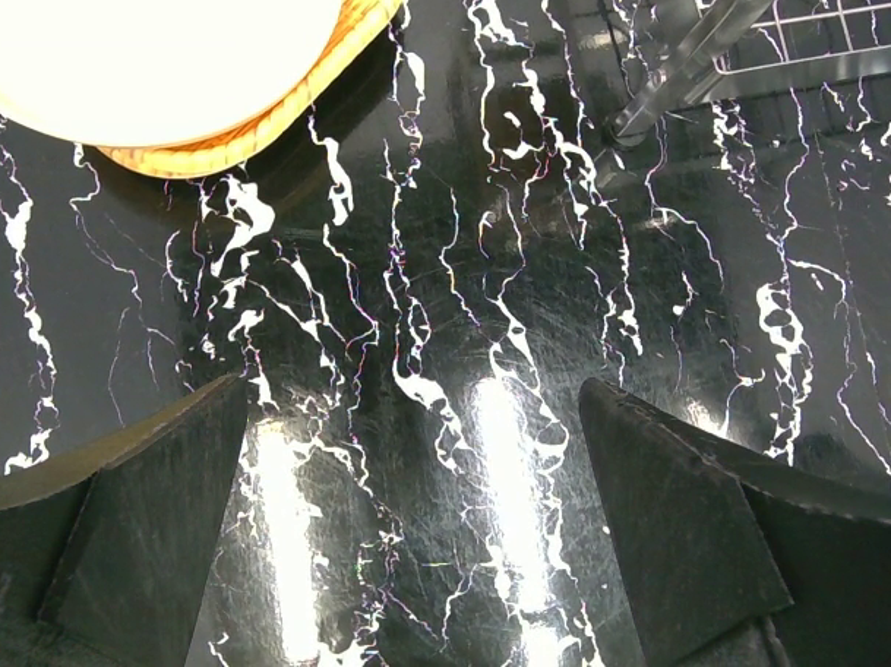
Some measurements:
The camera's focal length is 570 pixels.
Query: If the robot grabbed at the view's centre and missed the dish rack seen at x=746, y=8, which way should the next attempt move, left or right?
Result: right
Query: Which side edge, left or right, would the cream plate seen at x=119, y=56 leave the frame through if it took the longest horizontal path out?
Result: right
